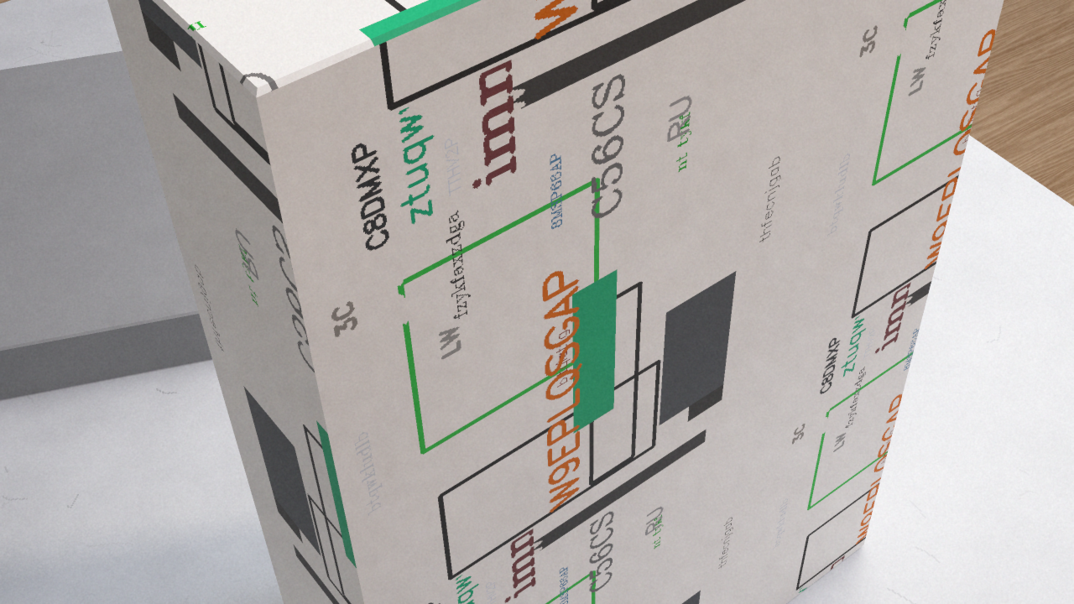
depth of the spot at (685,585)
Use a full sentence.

Along the camera's viewing axis, the spot at (685,585) is 357 mm out.

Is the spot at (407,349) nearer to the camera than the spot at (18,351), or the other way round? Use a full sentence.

Comparing how far the spot at (18,351) and the spot at (407,349) are from the camera, the nearer is the spot at (407,349).

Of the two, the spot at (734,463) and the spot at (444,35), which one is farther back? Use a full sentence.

Between the spot at (444,35) and the spot at (734,463), the one that lies farther from the camera is the spot at (734,463).

